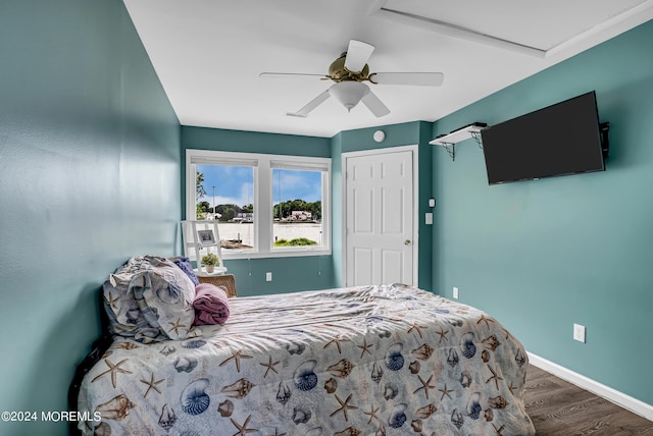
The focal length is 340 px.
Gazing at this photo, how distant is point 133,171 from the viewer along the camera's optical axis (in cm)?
210

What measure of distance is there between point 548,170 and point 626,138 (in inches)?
19.1

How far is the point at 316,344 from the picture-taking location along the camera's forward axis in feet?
5.38

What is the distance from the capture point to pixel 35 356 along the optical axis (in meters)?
1.04

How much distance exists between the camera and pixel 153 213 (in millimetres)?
2725

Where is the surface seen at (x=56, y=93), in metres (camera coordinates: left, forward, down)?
(0.91, 1.15, -0.42)

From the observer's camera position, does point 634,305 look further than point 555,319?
No

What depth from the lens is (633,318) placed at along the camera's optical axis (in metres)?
2.20

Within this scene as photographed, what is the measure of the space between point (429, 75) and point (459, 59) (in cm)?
60

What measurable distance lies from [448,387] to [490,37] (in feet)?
7.27

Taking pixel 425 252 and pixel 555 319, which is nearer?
pixel 555 319

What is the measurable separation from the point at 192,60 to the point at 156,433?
245 centimetres

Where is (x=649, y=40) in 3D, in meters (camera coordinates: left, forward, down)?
(-1.99, 2.10, -1.10)

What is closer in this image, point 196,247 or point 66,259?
point 66,259

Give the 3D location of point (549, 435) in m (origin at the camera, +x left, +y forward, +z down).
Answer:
(-1.27, 1.95, 1.24)

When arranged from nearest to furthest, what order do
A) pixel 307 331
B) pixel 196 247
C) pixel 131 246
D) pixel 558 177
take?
pixel 307 331
pixel 131 246
pixel 558 177
pixel 196 247

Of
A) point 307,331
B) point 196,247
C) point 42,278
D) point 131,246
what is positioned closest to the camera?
point 42,278

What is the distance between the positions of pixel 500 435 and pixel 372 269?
273 centimetres

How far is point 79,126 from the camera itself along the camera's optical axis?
1.32 meters

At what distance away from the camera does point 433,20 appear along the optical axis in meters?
2.10

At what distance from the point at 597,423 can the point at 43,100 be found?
3.17 meters

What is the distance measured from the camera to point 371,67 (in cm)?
275

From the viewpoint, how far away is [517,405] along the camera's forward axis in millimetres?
1947
